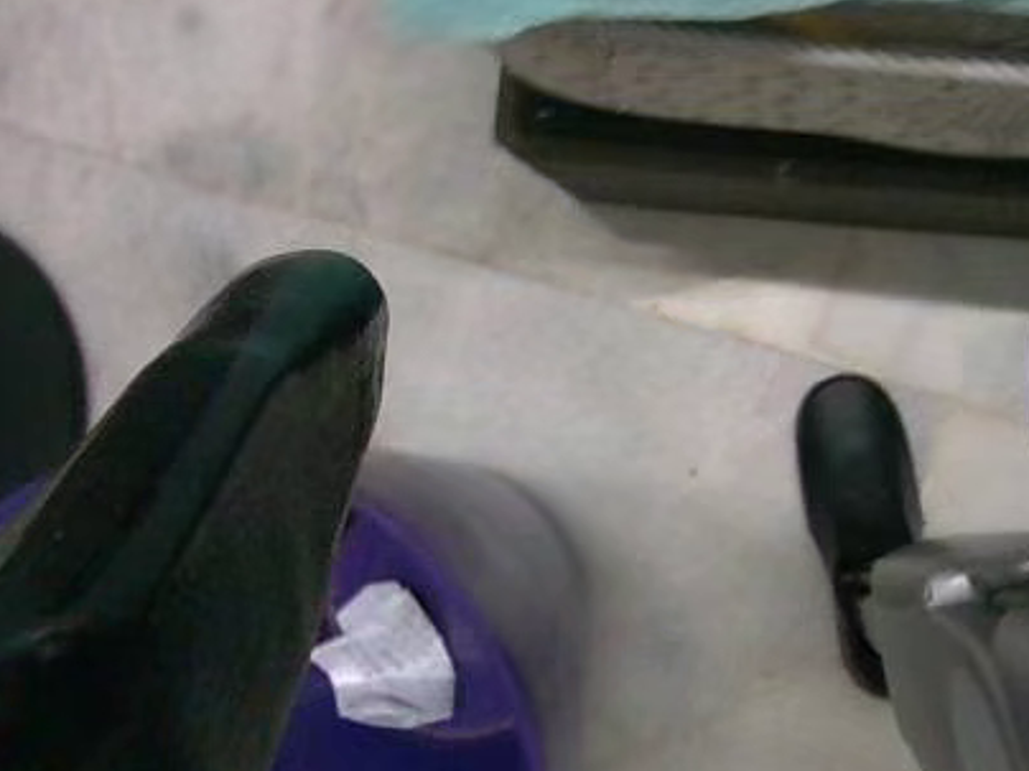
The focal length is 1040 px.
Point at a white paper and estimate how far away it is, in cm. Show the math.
Pixel: (390, 667)
Endpoints: (351, 600), (417, 727)
Size in pixels = √((417 − 351)² + (727 − 600)²) = 143 px
Physical size ≈ 8.6 cm
Distance from the camera = focal length × physical size / size in pixels = 1040 × 8.6 / 143 = 62.5 cm
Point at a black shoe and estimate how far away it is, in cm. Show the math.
Pixel: (859, 494)
Endpoints: (815, 544), (921, 526)
Size in pixels = √((921 − 815)² + (544 − 526)²) = 108 px
Physical size ≈ 6.0 cm
Distance from the camera = focal length × physical size / size in pixels = 1040 × 6.0 / 108 = 57.8 cm
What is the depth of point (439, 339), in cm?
68.8
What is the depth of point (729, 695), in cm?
64.0
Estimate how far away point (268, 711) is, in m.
0.08
